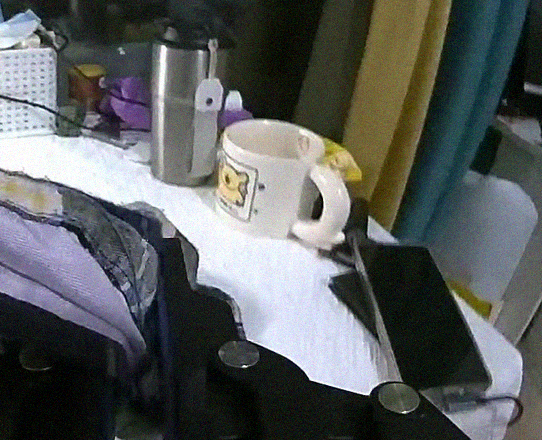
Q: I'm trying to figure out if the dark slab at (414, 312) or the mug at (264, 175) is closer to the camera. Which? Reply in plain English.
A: I'd say the dark slab.
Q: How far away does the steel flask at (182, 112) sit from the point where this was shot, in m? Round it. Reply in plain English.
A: Around 0.49 m.
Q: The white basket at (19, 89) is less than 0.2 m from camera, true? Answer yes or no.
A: No.
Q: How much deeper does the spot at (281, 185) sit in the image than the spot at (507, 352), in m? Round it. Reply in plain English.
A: Around 0.07 m, I think.
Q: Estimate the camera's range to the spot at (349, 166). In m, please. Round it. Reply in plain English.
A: It's 0.44 m away.
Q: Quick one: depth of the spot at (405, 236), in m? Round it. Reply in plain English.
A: Its depth is about 0.95 m.
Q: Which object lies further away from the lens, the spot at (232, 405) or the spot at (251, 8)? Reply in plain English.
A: Farther: the spot at (251, 8)
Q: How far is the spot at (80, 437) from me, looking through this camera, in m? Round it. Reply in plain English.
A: Maybe 0.07 m.
